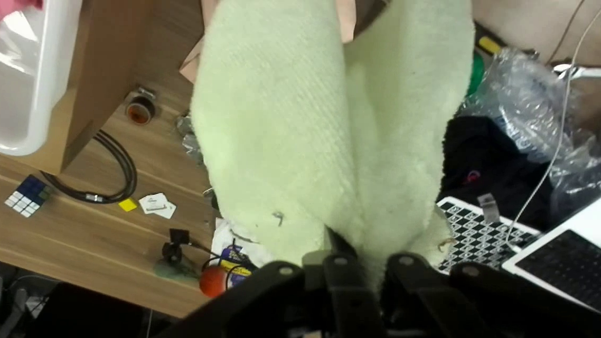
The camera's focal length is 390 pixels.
To drag the keyboard at (569,263) across to the puzzle cube at (32,193), does it go up or down in the image? Answer in JSON.
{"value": "up"}

Is the width of the puzzle cube at (32,193) shorter than 4 centimetres? Answer in JSON.
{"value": false}

in this photo, which way does the puzzle cube at (32,193) have to slide to end up at the keyboard at (569,263): right or left? Answer in JSON.
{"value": "right"}

